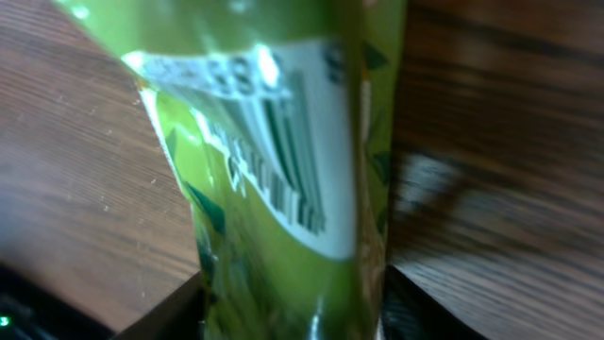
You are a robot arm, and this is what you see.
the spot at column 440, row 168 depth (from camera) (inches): 3.0
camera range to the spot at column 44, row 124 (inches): 5.7
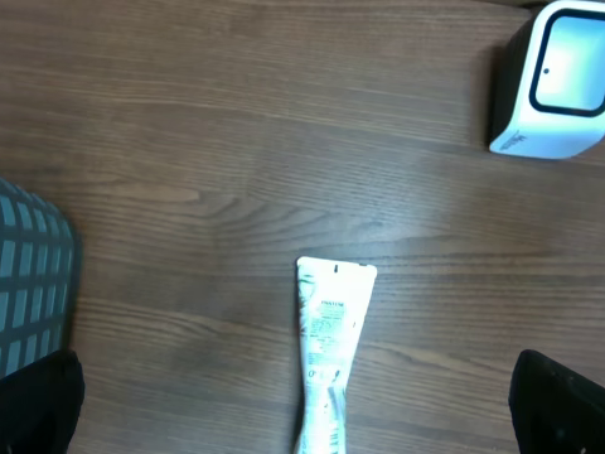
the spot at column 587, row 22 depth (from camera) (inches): 13.9
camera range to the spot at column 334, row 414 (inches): 14.7
